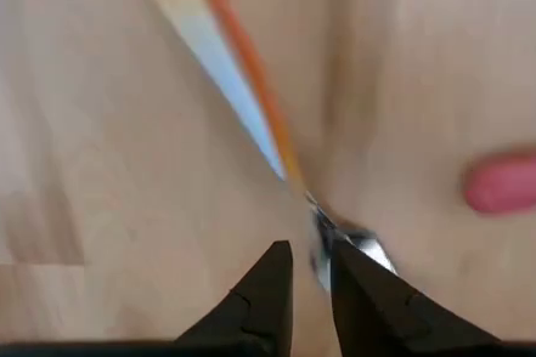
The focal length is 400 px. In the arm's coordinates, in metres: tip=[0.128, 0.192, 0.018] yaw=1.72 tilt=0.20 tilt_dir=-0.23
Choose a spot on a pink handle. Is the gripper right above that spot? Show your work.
Pink handle: pixel (514, 182)
Where the gripper would land: (314, 209)
Error right in the image ≈ 0.059 m
Error up in the image ≈ 0.014 m
Image right, in the arm's axes = (cos(yaw), sin(yaw)) = (cos(1.72), sin(1.72)) = (-0.149, 0.989)
Image up, in the arm's axes = (-sin(yaw), cos(yaw)) = (-0.989, -0.149)
Move = error right · image right + error up · image up = 0.059 · (-0.149, 0.989) + 0.014 · (-0.989, -0.149) = (-0.023, 0.056) m
Goal = tip + move = (0.128, 0.192) + (-0.023, 0.056) = (0.105, 0.248) m
Length of the move = √((-0.023)² + 0.056²) = 0.061 m
Lined up (within 0.02 m)? 0.061 ≥ 0.02, so no
